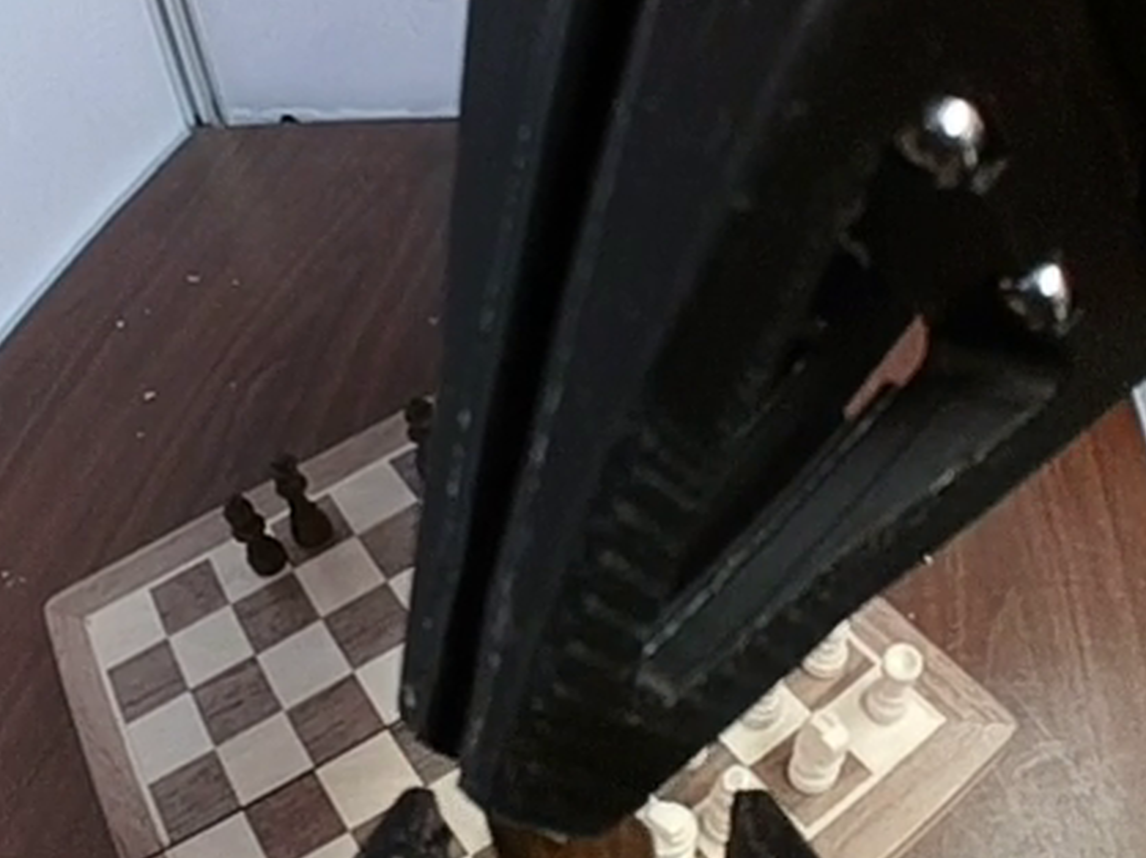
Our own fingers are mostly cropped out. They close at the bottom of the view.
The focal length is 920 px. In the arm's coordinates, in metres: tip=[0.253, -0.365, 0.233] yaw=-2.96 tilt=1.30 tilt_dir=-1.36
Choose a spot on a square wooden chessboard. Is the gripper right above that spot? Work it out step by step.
Square wooden chessboard: pixel (245, 738)
Where the gripper would land: (589, 831)
Offset right in the picture ~ -0.149 m
Offset up in the picture ~ 0.106 m
Picture right, in the arm's axes = (cos(yaw), sin(yaw)) = (cos(-2.96), sin(-2.96)) = (-0.984, -0.181)
Picture up, in the arm's axes = (-sin(yaw), cos(yaw)) = (0.181, -0.984)
Move = offset right * picture right + offset up * picture up = -0.149 * (-0.984, -0.181) + 0.106 * (0.181, -0.984) = (0.166, -0.077) m
New position = tip + move = (0.253, -0.365) + (0.166, -0.077) = (0.419, -0.442) m
Length of the move = sqrt(0.166**2 + (-0.077)**2) = 0.183 m
Lined up (within 0.02 m)? 0.183 >= 0.02, so no
